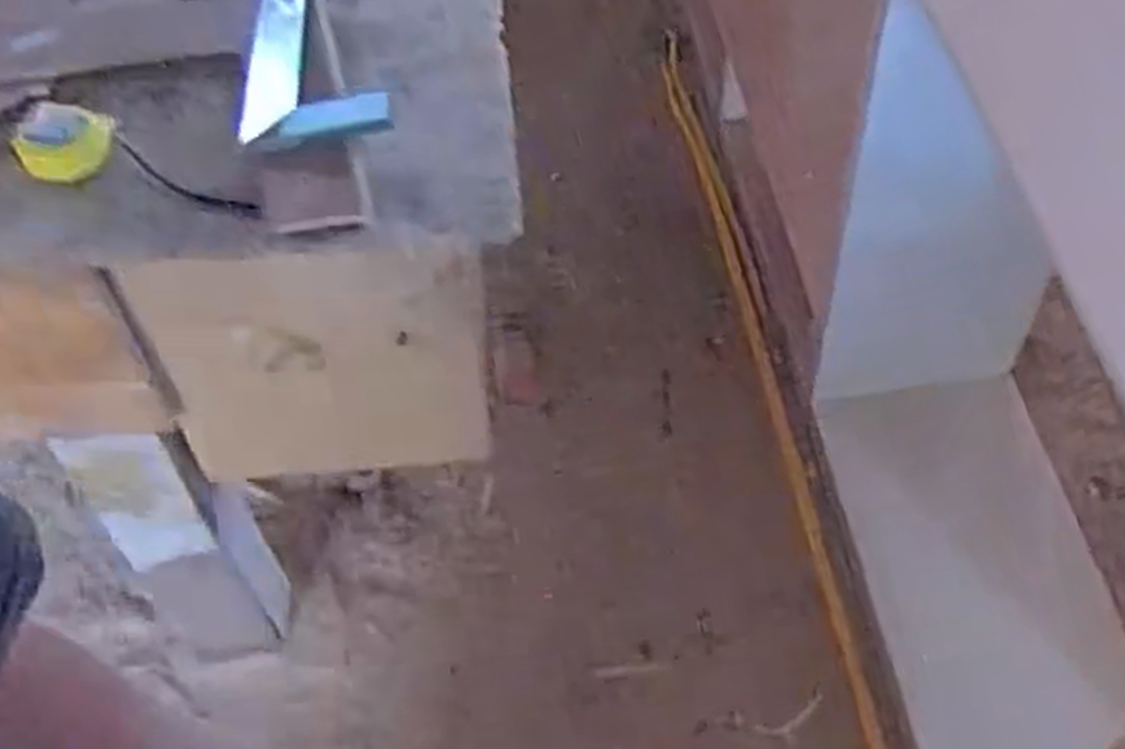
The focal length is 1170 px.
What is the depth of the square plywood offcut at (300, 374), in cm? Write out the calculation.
Edge pixels: (129, 311), (484, 280)
True span ≈ 31.4 cm
Span in the image = √((484 − 129)² + (311 − 280)²) = 356 px
Depth = focal length × true span ÷ span in the image = 1170 × 31.4 ÷ 356 = 103.2 cm
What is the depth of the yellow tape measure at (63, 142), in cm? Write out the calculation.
Edge pixels: (10, 142), (114, 142)
True span ≈ 8.4 cm
Span in the image = 114 − 10 = 104 px
Depth = focal length × true span ÷ span in the image = 1170 × 8.4 ÷ 104 = 94.5 cm
